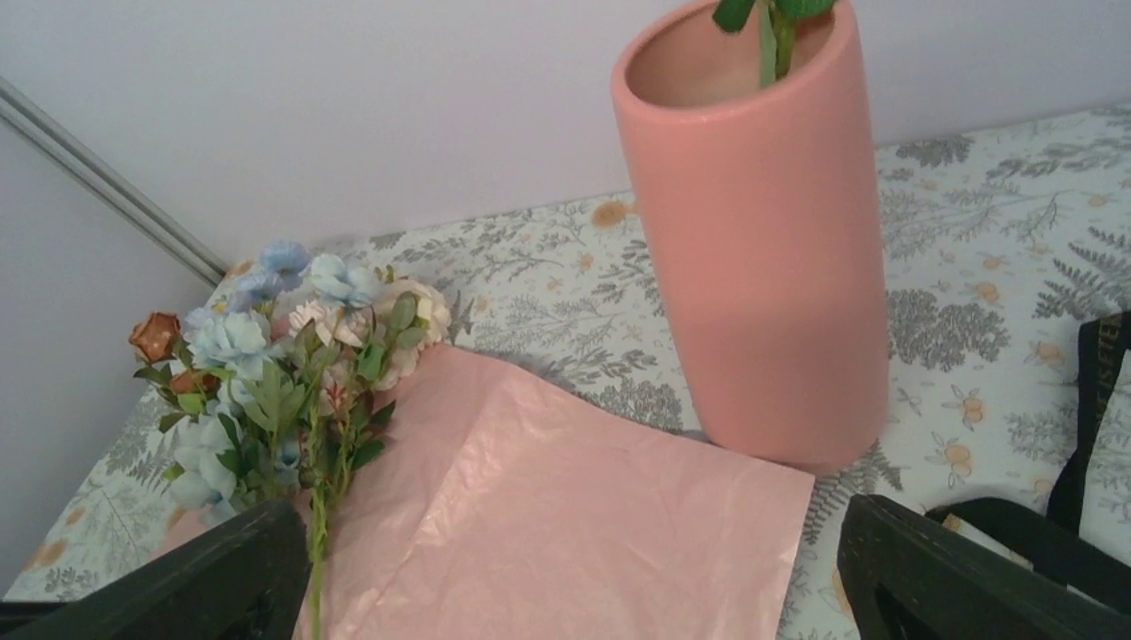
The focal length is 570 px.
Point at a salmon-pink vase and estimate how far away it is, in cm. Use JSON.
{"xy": [751, 159], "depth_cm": 19.5}
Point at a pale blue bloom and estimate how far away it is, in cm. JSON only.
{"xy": [347, 283], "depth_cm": 48.6}
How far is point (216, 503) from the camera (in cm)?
46.8
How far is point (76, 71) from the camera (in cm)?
61.4
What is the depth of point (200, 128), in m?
0.652
